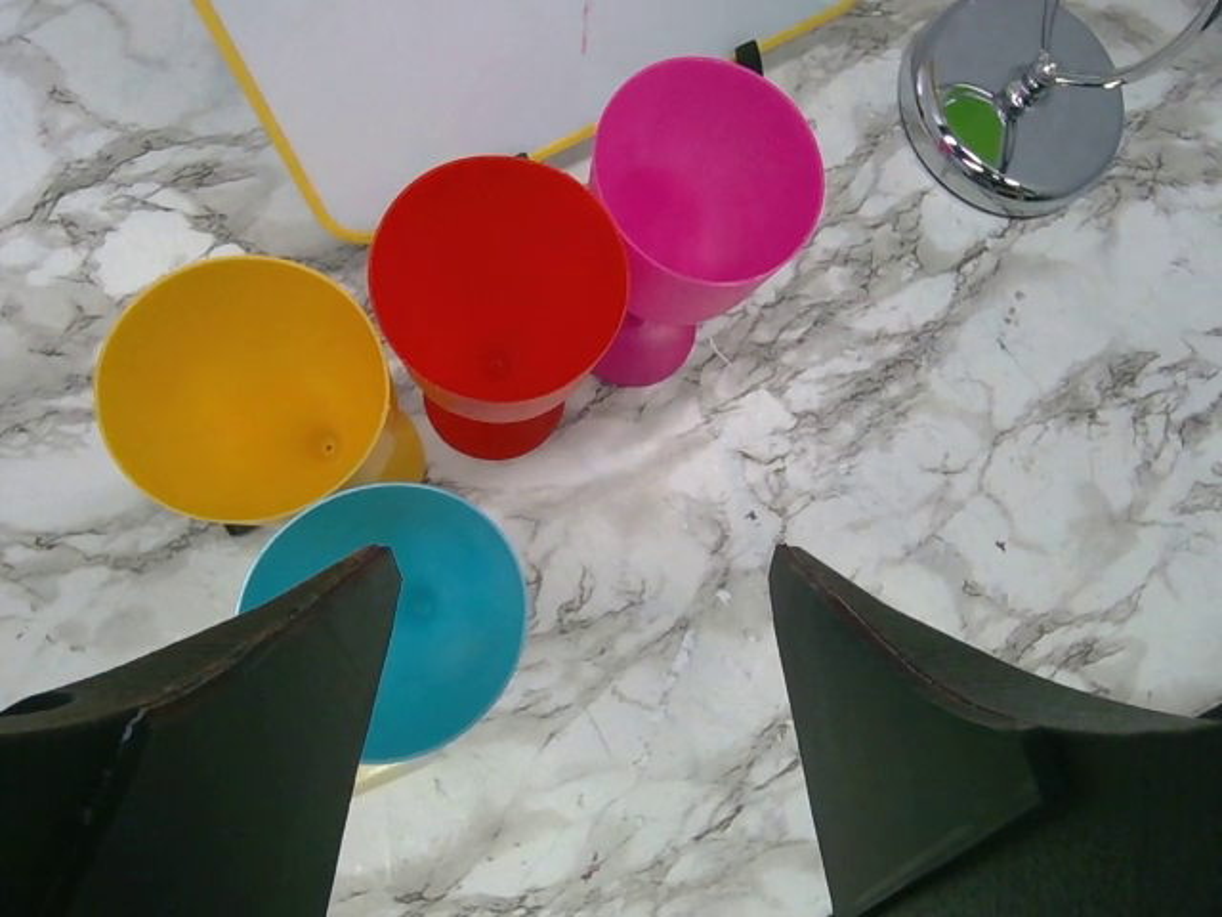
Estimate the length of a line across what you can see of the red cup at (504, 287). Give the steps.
Actual size: about 8.5 cm
Endpoints: (441, 167), (564, 402)
Apparent size = sqrt((564 - 441)^2 + (402 - 167)^2) = 265 px
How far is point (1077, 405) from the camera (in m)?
0.46
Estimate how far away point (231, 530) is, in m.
0.37
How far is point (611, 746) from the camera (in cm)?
38.6
